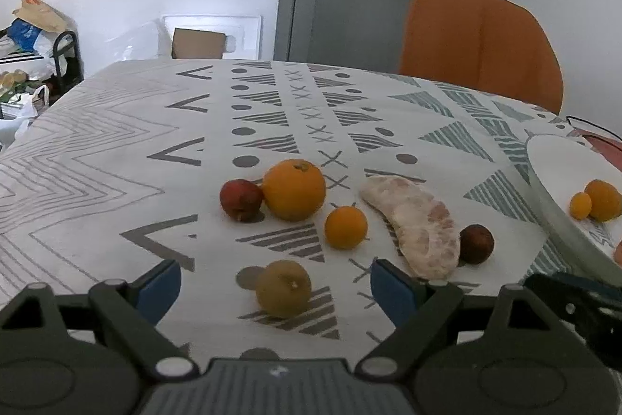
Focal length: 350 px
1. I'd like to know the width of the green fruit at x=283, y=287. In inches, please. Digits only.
1.1
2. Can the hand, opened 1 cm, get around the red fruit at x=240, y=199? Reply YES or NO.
NO.
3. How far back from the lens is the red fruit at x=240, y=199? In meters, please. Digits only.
0.203
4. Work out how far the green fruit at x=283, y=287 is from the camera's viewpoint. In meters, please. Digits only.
0.155
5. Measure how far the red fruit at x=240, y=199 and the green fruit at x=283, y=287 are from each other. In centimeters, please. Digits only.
6.6
